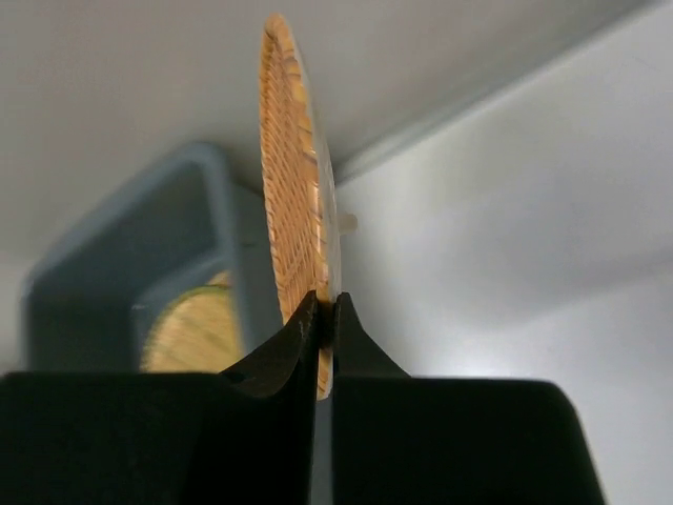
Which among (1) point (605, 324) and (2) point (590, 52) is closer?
(1) point (605, 324)

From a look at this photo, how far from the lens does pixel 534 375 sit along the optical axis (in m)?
0.330

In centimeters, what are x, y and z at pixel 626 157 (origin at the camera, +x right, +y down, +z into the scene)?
(22.3, -7.3, 32.5)

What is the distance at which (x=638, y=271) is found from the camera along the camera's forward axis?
0.306 meters

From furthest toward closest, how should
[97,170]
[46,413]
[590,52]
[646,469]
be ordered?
[97,170]
[590,52]
[646,469]
[46,413]

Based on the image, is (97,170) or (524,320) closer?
(524,320)

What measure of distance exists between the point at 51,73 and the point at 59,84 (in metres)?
0.010

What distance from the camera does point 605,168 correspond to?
33.1cm

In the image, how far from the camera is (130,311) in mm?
592

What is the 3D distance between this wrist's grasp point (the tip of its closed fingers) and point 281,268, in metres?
0.100

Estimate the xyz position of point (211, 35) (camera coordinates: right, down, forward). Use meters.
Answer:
(-0.096, -0.153, 0.293)

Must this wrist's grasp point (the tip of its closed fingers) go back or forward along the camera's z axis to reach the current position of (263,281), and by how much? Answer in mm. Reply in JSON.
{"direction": "forward", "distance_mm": 210}

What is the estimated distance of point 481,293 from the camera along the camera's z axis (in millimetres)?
363

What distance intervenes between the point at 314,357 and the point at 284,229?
0.135m

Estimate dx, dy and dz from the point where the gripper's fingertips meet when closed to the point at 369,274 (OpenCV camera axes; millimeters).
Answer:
(30, 6, 274)

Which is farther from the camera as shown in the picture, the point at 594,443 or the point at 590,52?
the point at 590,52

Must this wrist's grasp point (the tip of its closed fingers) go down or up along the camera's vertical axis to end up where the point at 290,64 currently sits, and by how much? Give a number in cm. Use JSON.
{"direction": "up", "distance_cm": 8.0}

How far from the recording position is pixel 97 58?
0.284m

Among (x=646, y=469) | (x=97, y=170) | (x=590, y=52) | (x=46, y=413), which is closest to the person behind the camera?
(x=46, y=413)

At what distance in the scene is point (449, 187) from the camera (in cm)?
39.6

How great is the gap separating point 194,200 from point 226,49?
16.9cm

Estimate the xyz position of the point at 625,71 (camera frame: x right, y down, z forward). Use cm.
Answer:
(23.1, -14.8, 33.8)

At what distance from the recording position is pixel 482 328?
358 mm

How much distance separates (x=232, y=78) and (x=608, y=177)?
0.314 meters

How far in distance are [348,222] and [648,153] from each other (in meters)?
0.264

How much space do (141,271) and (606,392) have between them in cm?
52.1

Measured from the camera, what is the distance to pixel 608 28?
356 mm
